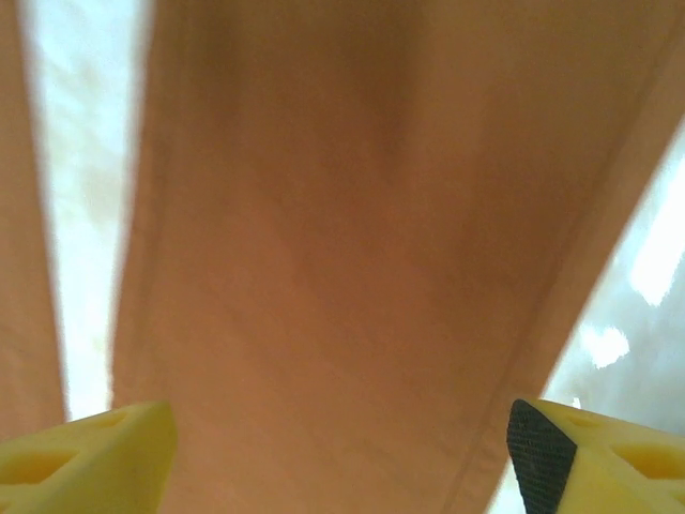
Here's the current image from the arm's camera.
### Which is nearer to us in this shot, the point at (397, 394) or the point at (222, 382)?
point at (397, 394)

### From this vantage point, how far off is the blurred brown cloth near (343, 213)? [m] A rough figure will do. Number only.
0.16

### Which is at less depth: the point at (167, 375) or the point at (12, 416)?
point at (167, 375)

### what's the real distance the point at (167, 375) to the blurred brown cloth near (343, 213)
[m] A rough figure will do. Number only.
0.13

### depth of the point at (272, 125)
[m] A rough figure will do. Number only.
0.16

### How far from the camera would you say the point at (49, 195) is? [m] A rough figure will do. Number only.
0.21

### Judge whether the point at (221, 383) lies more than 0.1 m away from the camera. (Y/N)
Y

